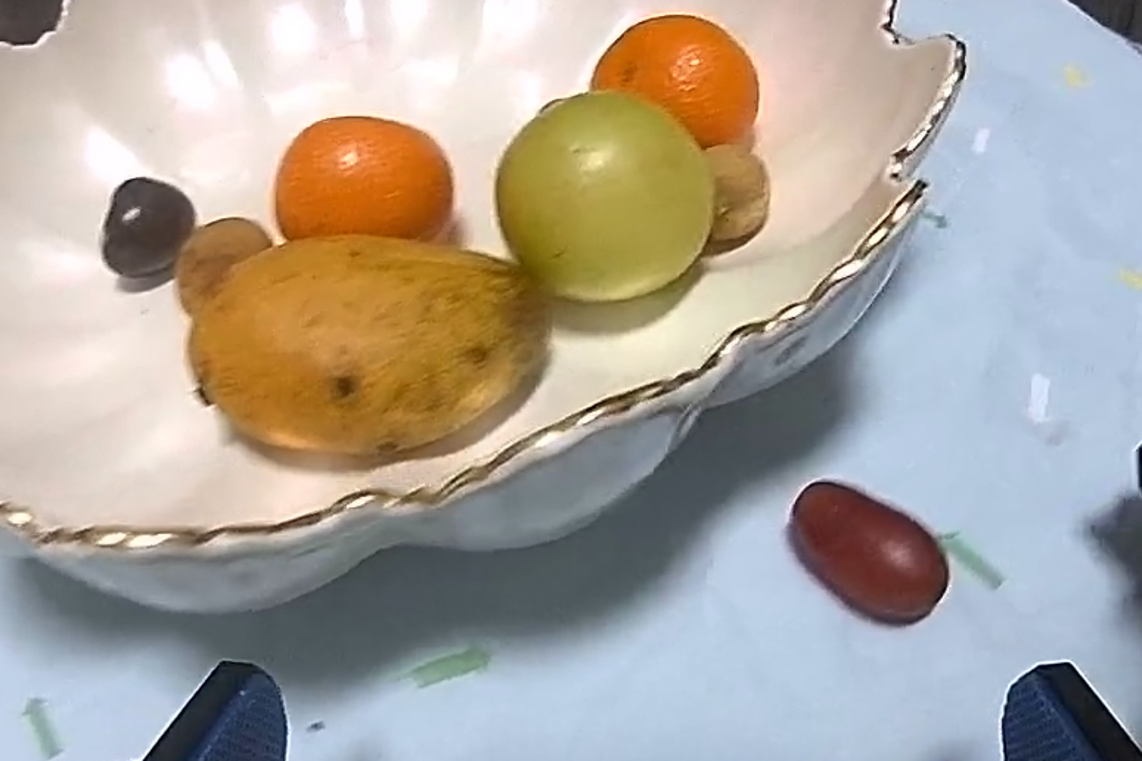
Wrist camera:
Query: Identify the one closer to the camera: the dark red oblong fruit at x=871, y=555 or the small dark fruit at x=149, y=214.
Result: The dark red oblong fruit
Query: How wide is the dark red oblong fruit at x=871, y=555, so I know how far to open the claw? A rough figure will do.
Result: Roughly 2 cm
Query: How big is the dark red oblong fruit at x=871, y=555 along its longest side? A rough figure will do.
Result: Roughly 3 cm
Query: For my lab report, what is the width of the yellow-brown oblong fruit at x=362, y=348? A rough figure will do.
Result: Roughly 4 cm
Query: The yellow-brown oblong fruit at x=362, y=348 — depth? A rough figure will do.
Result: Roughly 16 cm
